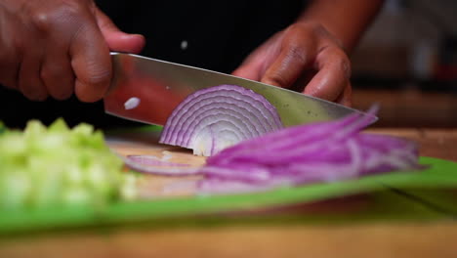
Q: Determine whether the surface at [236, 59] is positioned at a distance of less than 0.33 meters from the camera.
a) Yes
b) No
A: b
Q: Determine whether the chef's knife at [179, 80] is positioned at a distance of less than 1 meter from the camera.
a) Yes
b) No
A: a
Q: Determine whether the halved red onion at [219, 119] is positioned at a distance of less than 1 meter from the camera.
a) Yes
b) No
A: a
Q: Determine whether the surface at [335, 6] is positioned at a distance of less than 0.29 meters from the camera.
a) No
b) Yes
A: a
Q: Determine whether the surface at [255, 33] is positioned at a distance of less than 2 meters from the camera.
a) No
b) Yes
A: b
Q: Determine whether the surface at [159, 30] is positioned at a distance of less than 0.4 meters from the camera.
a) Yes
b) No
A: b
